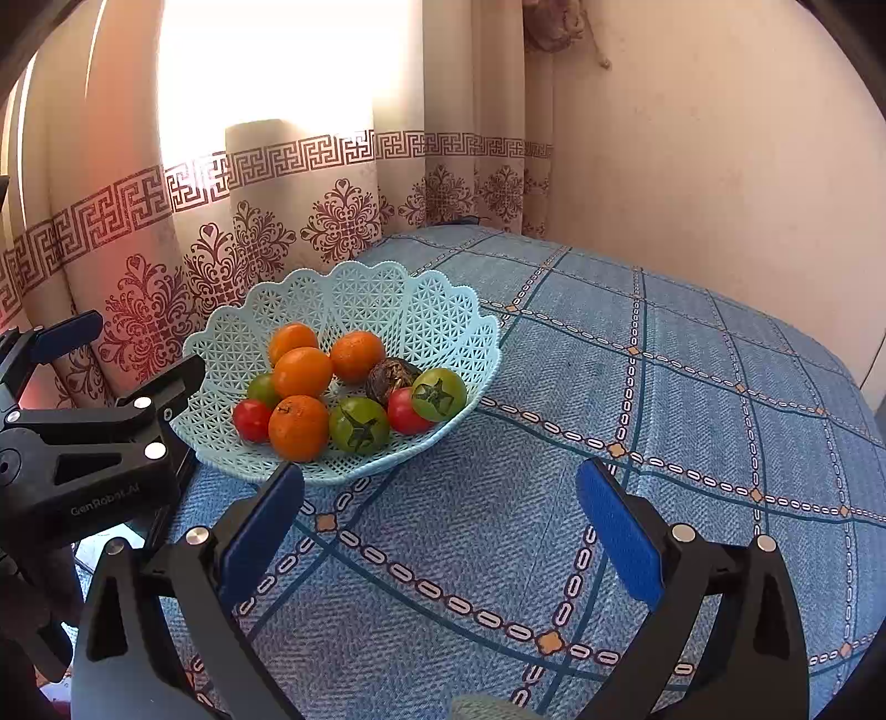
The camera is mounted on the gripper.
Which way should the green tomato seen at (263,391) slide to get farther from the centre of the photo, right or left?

left

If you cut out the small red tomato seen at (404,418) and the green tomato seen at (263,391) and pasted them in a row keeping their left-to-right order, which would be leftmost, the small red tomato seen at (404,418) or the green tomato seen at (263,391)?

the green tomato

